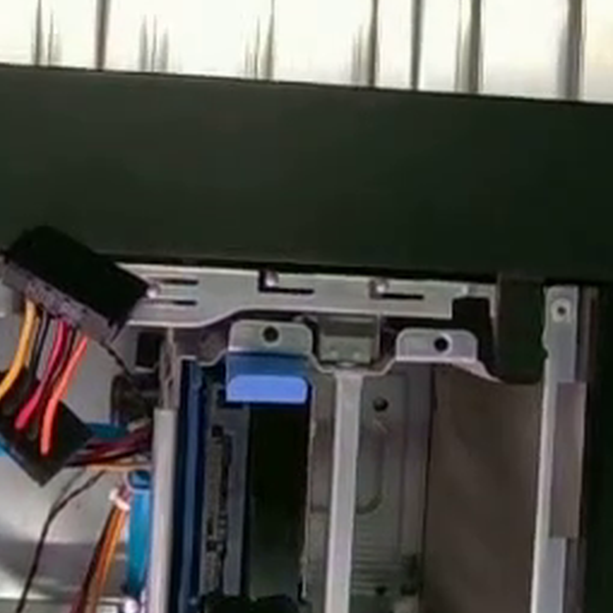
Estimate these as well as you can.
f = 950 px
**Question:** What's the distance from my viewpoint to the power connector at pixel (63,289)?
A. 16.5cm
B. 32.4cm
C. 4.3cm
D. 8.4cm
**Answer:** A.

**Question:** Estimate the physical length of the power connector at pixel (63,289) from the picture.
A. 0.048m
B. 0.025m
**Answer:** B.

